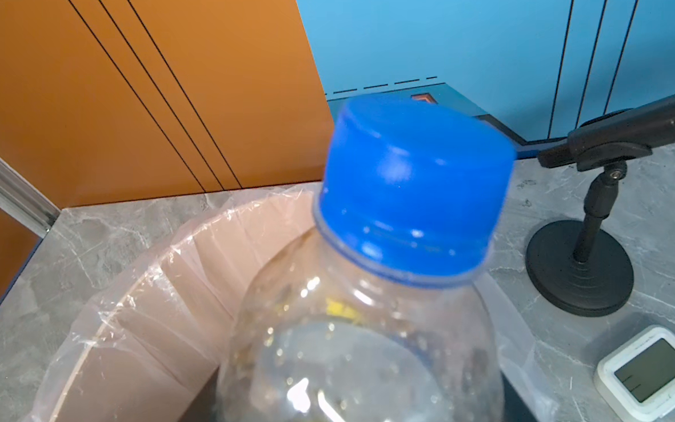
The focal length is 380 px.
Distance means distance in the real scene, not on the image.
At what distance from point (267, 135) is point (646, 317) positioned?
537mm

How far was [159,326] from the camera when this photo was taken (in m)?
0.26

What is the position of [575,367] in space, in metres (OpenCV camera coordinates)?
(0.253, 0.152, 0.421)

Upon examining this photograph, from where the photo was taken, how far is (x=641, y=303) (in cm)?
43.4

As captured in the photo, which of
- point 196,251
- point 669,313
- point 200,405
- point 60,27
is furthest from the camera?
point 60,27

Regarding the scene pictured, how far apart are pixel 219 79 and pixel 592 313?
544mm

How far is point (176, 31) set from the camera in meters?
0.48

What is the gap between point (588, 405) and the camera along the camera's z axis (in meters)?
0.40

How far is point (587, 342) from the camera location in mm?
429

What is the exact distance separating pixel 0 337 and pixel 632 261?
890 mm

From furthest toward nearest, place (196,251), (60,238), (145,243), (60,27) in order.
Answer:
1. (60,238)
2. (145,243)
3. (60,27)
4. (196,251)

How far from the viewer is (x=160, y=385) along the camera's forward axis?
0.27 m

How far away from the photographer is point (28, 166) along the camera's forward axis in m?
0.71

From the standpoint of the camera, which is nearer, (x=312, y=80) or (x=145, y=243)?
(x=312, y=80)

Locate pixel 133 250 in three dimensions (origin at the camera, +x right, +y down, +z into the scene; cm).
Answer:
(-33.7, 5.5, 67.7)

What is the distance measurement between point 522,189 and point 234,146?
0.45m

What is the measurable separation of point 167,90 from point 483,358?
1.932 feet

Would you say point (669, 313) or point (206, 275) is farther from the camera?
point (669, 313)

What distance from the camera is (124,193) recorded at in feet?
2.48

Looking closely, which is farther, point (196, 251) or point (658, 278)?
point (658, 278)

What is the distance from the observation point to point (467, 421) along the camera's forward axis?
6.7 cm

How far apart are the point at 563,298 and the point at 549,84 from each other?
0.859ft

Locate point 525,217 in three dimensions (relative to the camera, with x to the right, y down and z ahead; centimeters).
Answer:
(26.1, 0.6, 52.7)
